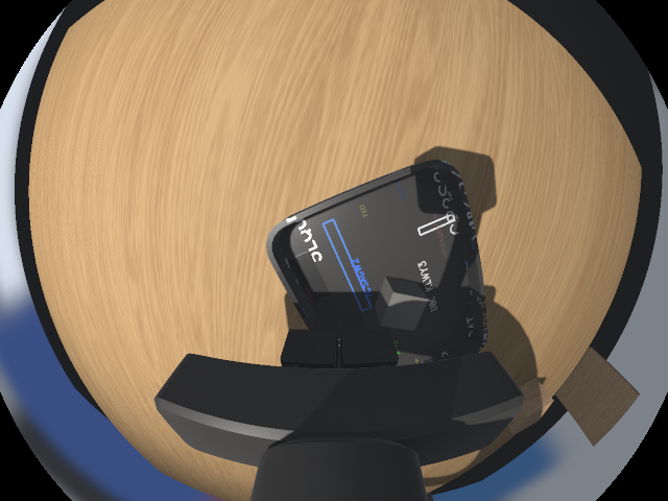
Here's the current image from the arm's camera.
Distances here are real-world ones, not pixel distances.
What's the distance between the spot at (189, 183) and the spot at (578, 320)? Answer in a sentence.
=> Measured point to point, the spot at (189, 183) and the spot at (578, 320) are 47.0 centimeters apart.
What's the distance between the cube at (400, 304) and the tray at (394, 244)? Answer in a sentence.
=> Measured point to point, the cube at (400, 304) and the tray at (394, 244) are 3.8 centimeters apart.
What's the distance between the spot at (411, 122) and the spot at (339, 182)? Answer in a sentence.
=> Measured point to point, the spot at (411, 122) and the spot at (339, 182) are 6.0 centimeters apart.
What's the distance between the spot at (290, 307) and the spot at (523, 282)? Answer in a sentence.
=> Measured point to point, the spot at (290, 307) and the spot at (523, 282) are 20.0 centimeters apart.
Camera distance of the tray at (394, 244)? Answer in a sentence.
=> From the viewpoint of this photo, the tray at (394, 244) is 13.9 centimeters away.
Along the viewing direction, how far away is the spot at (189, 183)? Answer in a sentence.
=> The distance from the camera to the spot at (189, 183) is 13.1 centimeters.
